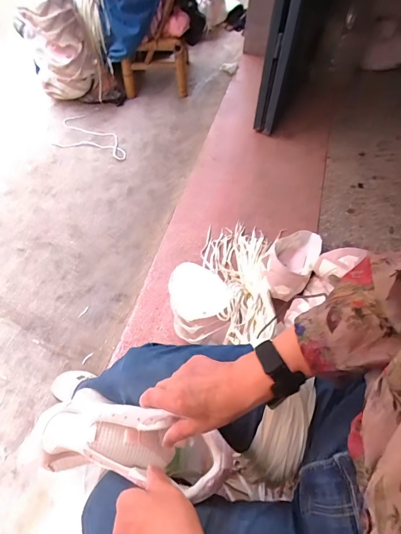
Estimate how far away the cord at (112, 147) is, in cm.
146.7
